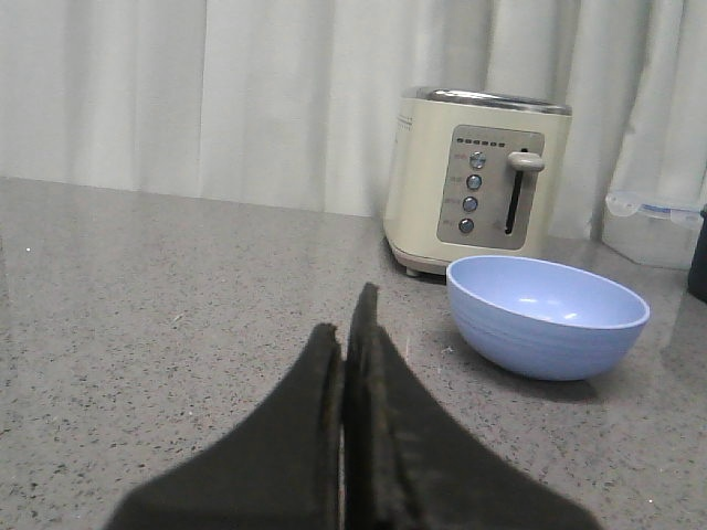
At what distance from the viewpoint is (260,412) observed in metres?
0.08

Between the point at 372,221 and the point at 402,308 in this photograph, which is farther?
the point at 372,221

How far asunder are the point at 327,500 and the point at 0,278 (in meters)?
0.46

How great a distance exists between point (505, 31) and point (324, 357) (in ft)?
2.40

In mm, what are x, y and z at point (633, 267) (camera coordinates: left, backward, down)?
(-344, -673, 34)

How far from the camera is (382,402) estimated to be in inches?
3.34

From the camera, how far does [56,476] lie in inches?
9.32

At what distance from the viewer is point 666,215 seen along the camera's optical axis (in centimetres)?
66.0

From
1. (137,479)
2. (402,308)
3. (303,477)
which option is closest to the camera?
(303,477)

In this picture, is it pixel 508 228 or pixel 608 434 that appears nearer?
pixel 608 434

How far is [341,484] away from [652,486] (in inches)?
8.02

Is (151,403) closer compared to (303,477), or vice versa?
(303,477)

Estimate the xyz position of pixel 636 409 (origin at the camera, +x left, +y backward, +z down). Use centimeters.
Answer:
(-17.8, -34.4, 10.6)

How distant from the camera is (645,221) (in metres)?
0.67

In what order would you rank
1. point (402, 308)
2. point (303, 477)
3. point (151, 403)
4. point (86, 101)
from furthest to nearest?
point (86, 101) → point (402, 308) → point (151, 403) → point (303, 477)

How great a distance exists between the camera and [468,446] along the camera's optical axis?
0.07 metres

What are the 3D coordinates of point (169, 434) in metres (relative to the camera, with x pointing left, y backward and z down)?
(0.092, -0.271, 0.097)

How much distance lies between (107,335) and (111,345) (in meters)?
0.01

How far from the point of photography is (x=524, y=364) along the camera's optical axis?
1.115 ft

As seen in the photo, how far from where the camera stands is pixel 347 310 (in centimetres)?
44.4

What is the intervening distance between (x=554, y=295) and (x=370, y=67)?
1.445 feet

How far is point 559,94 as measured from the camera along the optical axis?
0.75 meters

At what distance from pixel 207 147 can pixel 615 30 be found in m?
0.57
